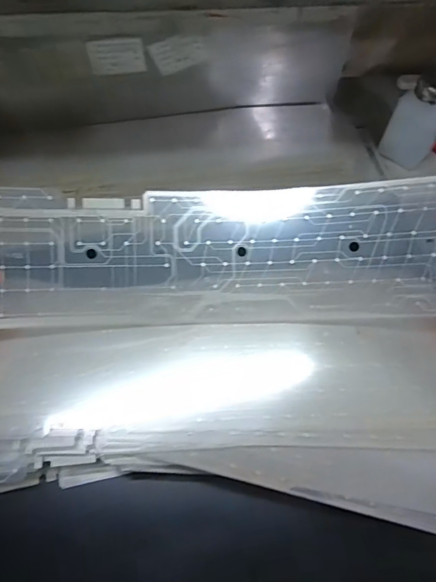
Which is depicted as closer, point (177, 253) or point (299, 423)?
point (299, 423)

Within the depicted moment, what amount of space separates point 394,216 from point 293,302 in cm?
10.9

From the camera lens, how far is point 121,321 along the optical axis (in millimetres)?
339

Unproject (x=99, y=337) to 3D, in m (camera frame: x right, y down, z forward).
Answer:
(-0.096, 0.038, 0.335)

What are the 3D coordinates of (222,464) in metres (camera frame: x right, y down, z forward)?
(0.003, 0.127, 0.301)

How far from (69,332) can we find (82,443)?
0.281 feet

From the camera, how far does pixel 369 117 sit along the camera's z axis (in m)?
0.53

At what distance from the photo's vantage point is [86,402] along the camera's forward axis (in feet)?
1.04

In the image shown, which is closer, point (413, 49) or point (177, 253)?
point (177, 253)

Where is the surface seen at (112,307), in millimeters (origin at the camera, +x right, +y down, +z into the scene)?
(-87, 14, 339)

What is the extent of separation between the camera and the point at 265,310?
1.114 ft

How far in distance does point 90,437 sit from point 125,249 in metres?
0.15

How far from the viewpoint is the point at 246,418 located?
306mm

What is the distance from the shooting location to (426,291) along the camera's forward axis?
320 millimetres

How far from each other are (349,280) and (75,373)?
23.3cm

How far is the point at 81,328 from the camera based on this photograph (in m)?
0.34

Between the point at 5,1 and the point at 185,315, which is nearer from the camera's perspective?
the point at 5,1

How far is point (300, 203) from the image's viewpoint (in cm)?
34.2

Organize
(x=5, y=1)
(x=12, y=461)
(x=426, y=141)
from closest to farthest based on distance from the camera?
(x=5, y=1) → (x=12, y=461) → (x=426, y=141)

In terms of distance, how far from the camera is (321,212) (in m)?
0.34

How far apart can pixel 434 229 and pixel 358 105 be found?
1.014 feet

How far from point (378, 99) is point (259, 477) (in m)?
0.52

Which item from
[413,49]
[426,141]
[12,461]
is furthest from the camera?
[413,49]
